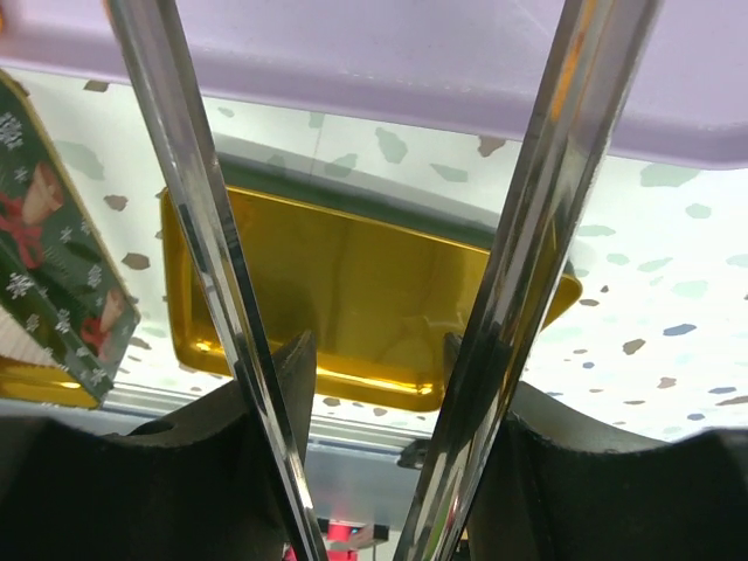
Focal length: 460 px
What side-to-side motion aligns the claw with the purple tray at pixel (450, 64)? Right 20 mm
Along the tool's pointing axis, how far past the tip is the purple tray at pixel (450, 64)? Approx. 50 mm
